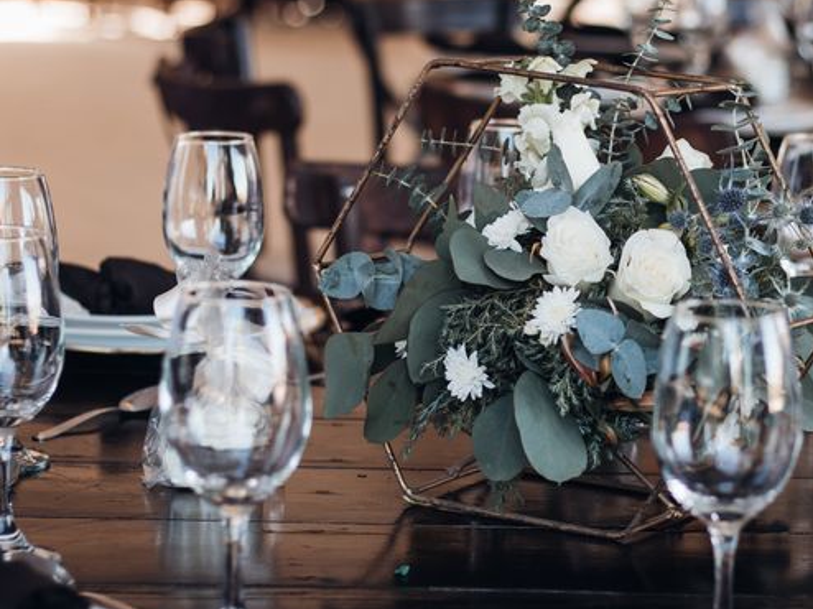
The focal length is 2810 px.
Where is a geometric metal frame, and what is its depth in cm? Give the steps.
Pixel: (654, 97)
Edge pixels: (555, 527), (599, 63)
Span in pixels = √((599 - 555)² + (527 - 63)²) = 466 px
Physical span ≈ 28.9 cm
Depth = focal length × physical span / span in pixels = 2810 × 28.9 / 466 = 174.3 cm
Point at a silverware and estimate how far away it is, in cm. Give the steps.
Pixel: (99, 413)
Edge pixels: (33, 438), (157, 394)
Span in pixels = √((157 - 33)² + (438 - 394)²) = 132 px
Physical span ≈ 9.1 cm
Depth = focal length × physical span / span in pixels = 2810 × 9.1 / 132 = 193.7 cm
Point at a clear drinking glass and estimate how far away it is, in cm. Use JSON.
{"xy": [724, 422], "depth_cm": 141.6}
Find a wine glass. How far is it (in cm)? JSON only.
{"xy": [234, 417], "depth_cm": 143.9}
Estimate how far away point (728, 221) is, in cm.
168.5
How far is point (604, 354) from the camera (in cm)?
163.4
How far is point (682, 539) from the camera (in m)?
1.69
